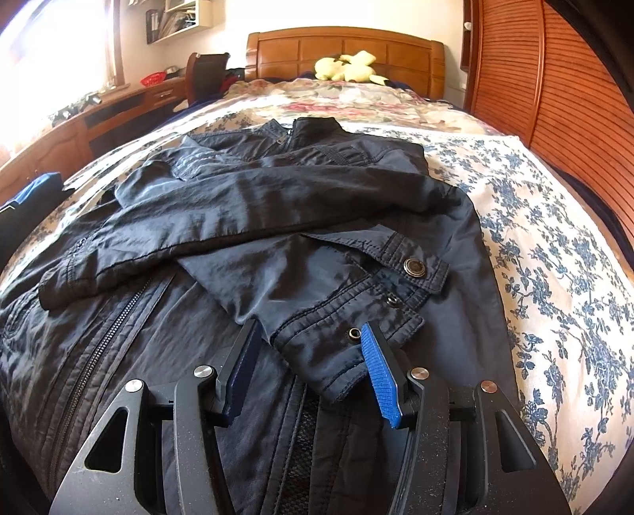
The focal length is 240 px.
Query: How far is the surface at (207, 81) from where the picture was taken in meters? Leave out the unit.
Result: 1.044
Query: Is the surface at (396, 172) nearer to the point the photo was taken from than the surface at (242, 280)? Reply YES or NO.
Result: NO
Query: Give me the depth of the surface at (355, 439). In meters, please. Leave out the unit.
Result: 0.088
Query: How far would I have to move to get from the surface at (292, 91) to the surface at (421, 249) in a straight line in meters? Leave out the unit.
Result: 1.388
